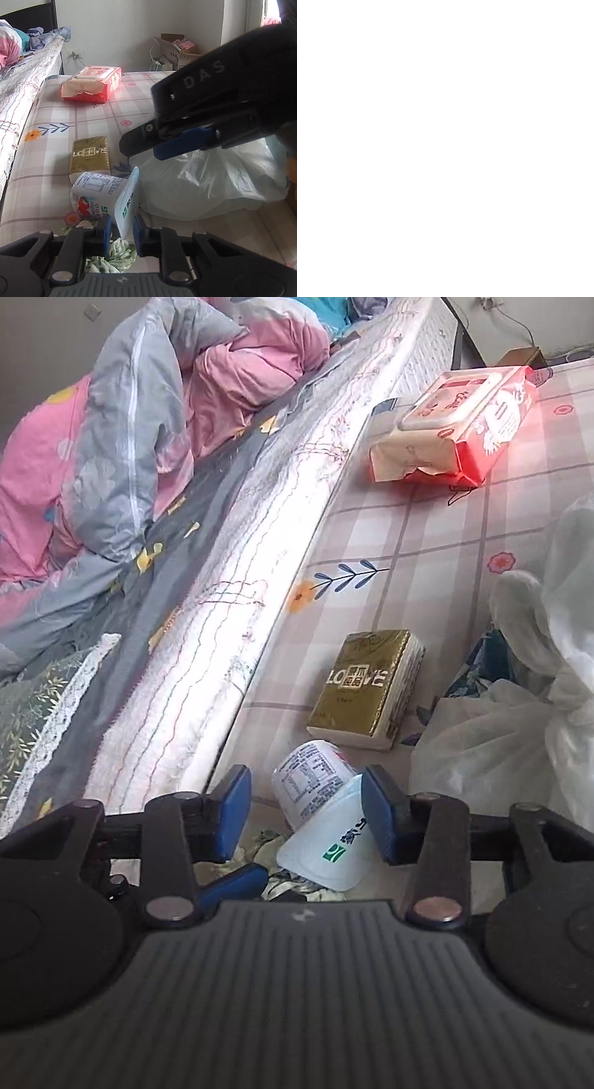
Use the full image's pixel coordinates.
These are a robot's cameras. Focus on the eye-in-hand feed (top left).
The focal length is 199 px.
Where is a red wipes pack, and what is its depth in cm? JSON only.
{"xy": [93, 84], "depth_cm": 41.3}
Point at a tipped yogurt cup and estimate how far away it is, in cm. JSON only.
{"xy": [98, 196], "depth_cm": 19.3}
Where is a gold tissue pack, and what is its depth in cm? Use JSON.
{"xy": [90, 158], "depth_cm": 26.0}
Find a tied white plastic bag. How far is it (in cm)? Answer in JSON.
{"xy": [212, 182], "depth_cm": 18.6}
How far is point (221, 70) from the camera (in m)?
0.061
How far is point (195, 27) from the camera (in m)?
1.452
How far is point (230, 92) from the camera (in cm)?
6.5
